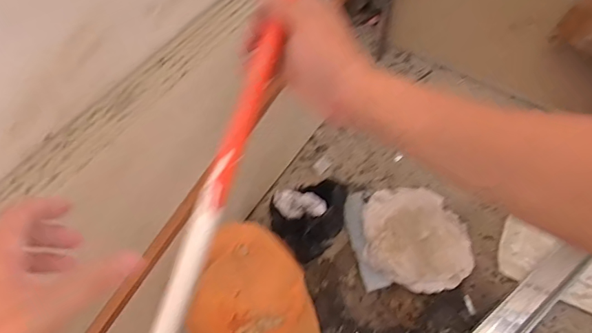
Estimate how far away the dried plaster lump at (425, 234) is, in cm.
70.7
